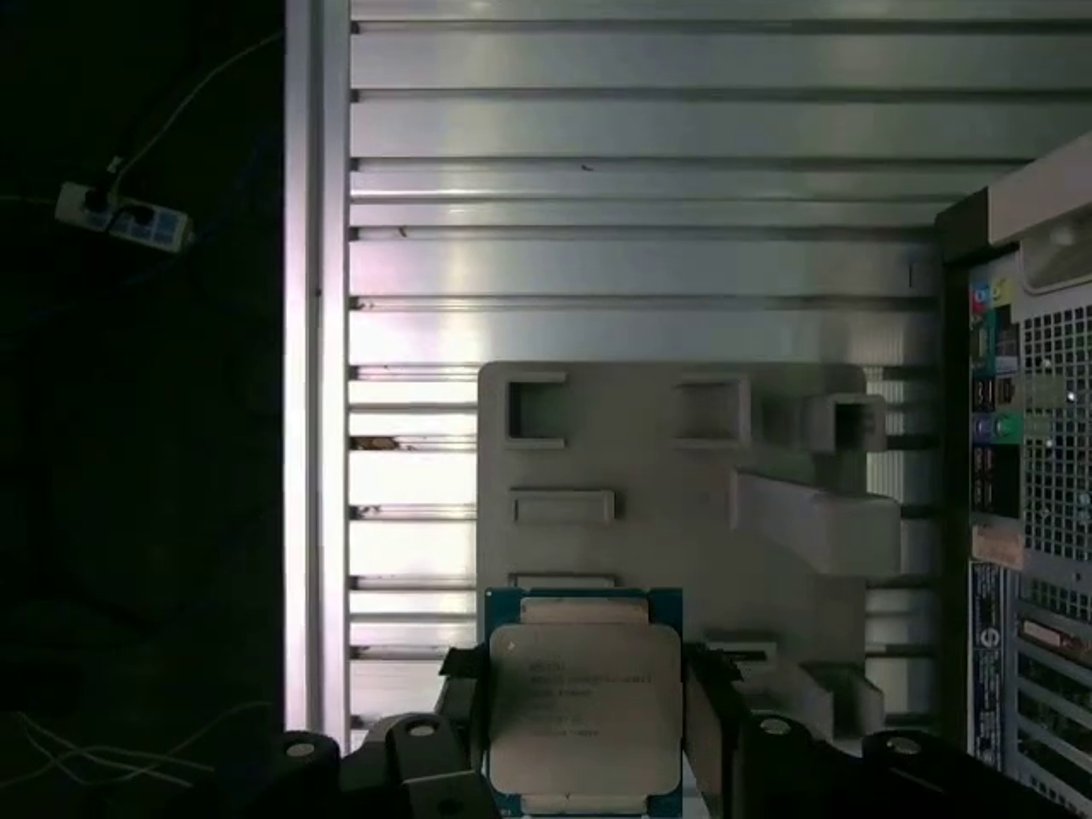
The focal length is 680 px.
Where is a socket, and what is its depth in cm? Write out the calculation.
Pixel: (168, 231)
Edges: (59, 200), (189, 236)
Apparent size = √((189 - 59)² + (236 - 200)²) = 135 px
Physical size ≈ 23.6 cm
Depth = focal length × physical size / apparent size = 680 × 23.6 / 135 = 118.9 cm
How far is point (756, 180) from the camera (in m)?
0.383
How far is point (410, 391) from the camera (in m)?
0.382
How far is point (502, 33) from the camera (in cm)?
38.3
